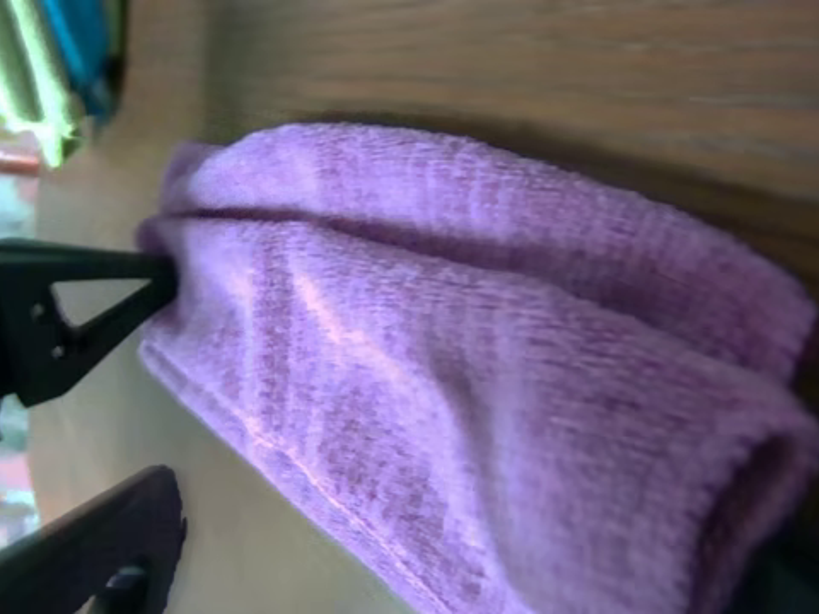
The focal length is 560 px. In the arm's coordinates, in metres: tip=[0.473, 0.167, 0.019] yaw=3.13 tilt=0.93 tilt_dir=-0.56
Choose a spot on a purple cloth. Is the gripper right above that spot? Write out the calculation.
Purple cloth: at (482, 348)
Going straight down, the gripper lands at: (465, 490)
Error right in the image ≈ 0.005 m
Error up in the image ≈ 0.027 m
Image right, in the arm's axes = (cos(yaw), sin(yaw)) = (cos(3.13), sin(3.13)) = (-1.000, 0.012)
Image up, in the arm's axes = (-sin(yaw), cos(yaw)) = (-0.012, -1.000)
Move = error right × image right + error up × image up = 0.005 × (-1.000, 0.012) + 0.027 × (-0.012, -1.000) = (-0.005, -0.027) m
Goal = tip + move = (0.473, 0.167) + (-0.005, -0.027) = (0.468, 0.140) m
Distance to move = √((-0.005)² + (-0.027)²) = 0.027 m
Lined up (within 0.02 m)? 0.027 ≥ 0.02, so no
